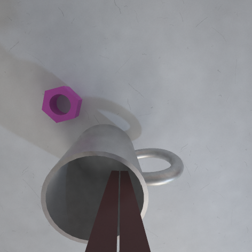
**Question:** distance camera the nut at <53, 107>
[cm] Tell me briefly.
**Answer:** 14.2 cm.

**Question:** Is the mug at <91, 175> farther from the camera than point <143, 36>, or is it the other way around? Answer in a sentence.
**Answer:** The mug at <91, 175> is deeper.

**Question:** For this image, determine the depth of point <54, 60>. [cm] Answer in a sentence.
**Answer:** It's 14.3 cm away.

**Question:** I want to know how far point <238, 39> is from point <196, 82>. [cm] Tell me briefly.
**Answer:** approx 5.9 cm

